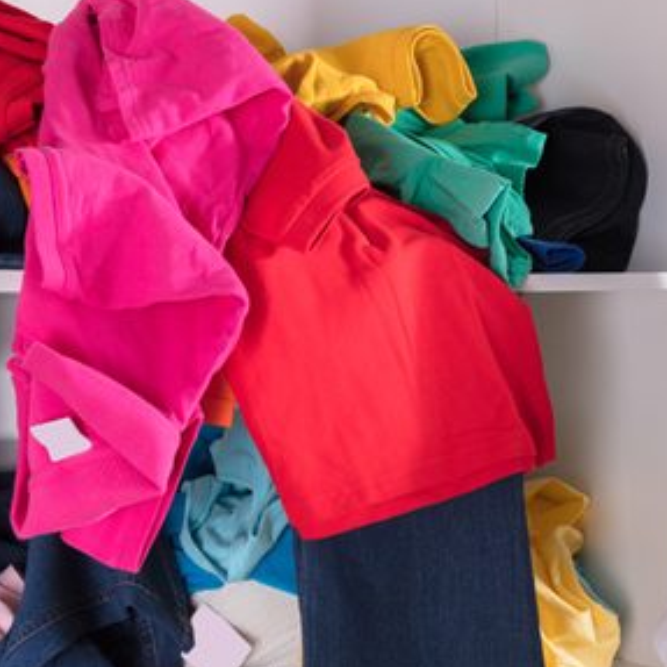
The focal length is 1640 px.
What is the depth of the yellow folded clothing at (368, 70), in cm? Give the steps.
Edges: (228, 19), (476, 93)
Actual size ≈ 31.0 cm
Apparent size = √((476 - 228)² + (93 - 19)²) = 259 px
Depth = focal length × actual size / apparent size = 1640 × 31.0 / 259 = 196.3 cm
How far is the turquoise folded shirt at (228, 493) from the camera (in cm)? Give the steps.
Edges: (236, 418), (236, 582)
Actual size ≈ 19.0 cm
Apparent size = 582 - 418 = 164 px
Depth = focal length × actual size / apparent size = 1640 × 19.0 / 164 = 190.0 cm
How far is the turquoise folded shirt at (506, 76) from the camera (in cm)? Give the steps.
Edges: (463, 56), (549, 56)
Actual size ≈ 11.4 cm
Apparent size = 549 - 463 = 86 px
Depth = focal length × actual size / apparent size = 1640 × 11.4 / 86 = 217.4 cm
